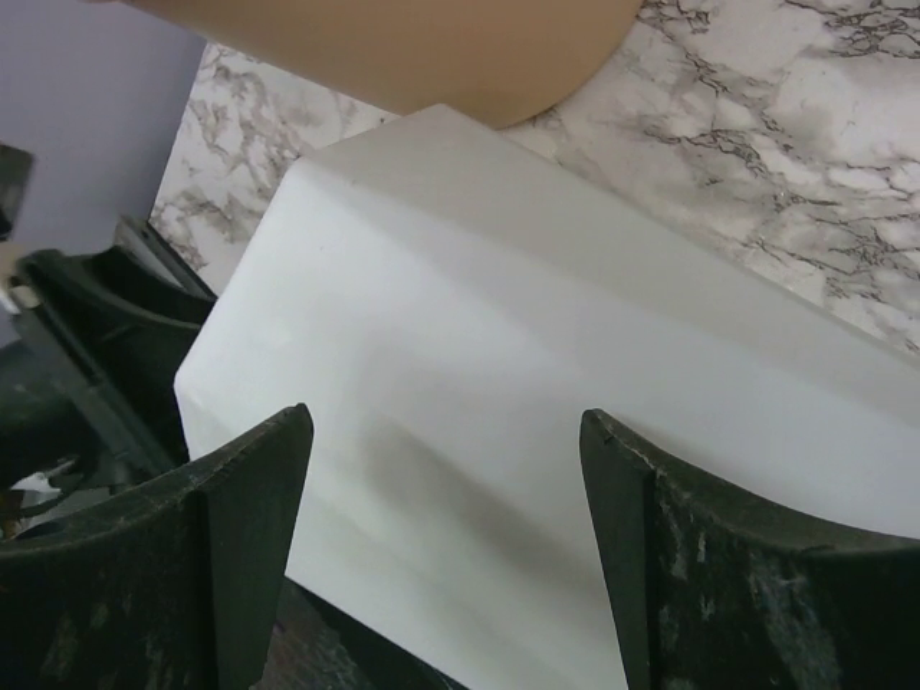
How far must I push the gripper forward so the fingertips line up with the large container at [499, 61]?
Approximately 19.7 centimeters
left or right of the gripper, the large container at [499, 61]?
Right
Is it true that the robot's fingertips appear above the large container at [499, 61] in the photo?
No
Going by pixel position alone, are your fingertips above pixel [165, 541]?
Yes
